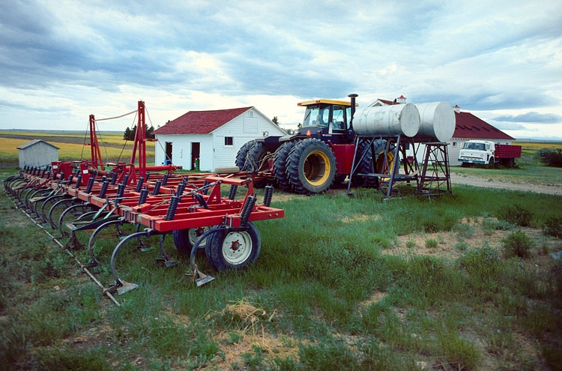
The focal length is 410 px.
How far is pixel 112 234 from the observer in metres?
7.37

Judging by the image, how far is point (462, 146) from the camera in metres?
31.3

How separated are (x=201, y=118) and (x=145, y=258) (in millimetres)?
20458

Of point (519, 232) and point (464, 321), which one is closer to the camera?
point (464, 321)

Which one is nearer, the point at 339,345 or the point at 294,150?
the point at 339,345

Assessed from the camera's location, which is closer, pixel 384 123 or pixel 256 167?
pixel 384 123

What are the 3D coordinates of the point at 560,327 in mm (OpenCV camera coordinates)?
(2443, 1243, 3588)

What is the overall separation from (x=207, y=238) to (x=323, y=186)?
307 inches

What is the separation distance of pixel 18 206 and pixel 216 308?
8511 millimetres

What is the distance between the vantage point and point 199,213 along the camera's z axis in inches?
201

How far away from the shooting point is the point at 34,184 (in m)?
11.0

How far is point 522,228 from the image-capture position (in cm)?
808

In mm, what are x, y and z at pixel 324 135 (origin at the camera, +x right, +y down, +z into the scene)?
(1417, -1622, 13281)

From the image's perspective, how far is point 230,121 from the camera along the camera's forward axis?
76.0 feet

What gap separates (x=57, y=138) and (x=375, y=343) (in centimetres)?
6070

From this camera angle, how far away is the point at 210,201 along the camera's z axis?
6.00m

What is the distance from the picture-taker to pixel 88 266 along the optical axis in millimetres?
5320

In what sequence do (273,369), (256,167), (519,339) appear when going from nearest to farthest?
(273,369), (519,339), (256,167)

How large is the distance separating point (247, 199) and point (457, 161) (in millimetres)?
31125

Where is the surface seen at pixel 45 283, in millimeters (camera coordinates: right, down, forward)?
(-2740, 1141, 4777)

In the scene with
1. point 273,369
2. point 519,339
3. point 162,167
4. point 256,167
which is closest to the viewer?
point 273,369

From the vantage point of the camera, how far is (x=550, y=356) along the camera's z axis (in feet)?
10.1

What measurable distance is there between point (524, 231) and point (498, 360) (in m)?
5.49
